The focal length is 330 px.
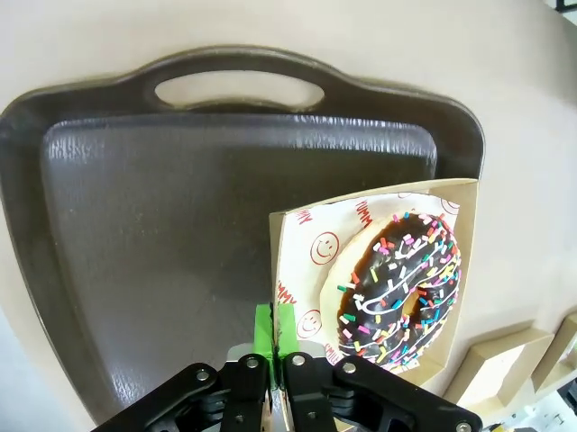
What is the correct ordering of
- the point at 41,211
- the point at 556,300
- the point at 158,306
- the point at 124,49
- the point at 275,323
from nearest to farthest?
the point at 275,323
the point at 124,49
the point at 41,211
the point at 158,306
the point at 556,300

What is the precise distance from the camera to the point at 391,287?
0.150 m

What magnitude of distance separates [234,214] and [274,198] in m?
0.026

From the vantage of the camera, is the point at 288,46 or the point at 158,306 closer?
the point at 288,46

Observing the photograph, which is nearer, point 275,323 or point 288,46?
point 275,323

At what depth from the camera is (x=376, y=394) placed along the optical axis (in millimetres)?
81

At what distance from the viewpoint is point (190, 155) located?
0.177 m

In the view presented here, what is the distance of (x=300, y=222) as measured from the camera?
0.146 meters

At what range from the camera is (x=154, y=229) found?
0.190 m

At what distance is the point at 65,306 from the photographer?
198 millimetres

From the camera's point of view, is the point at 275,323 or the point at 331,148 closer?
the point at 275,323

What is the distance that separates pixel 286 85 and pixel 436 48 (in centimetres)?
10.4

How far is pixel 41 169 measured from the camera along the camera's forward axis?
0.162 metres

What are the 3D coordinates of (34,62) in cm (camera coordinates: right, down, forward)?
(-14.9, -9.6, 13.9)

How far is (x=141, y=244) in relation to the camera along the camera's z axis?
0.632 ft

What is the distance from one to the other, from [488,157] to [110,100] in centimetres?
25.4

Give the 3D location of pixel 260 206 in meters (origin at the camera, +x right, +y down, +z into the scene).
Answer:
(-0.013, -0.010, 0.195)

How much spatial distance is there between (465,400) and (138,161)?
1.481 ft

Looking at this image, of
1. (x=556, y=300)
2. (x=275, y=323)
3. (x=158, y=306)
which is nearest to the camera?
(x=275, y=323)

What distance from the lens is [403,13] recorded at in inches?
6.43

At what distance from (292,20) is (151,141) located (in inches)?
4.13

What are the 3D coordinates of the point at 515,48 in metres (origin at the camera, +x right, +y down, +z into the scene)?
(0.178, -0.134, 0.179)

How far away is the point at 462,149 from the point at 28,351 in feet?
1.255
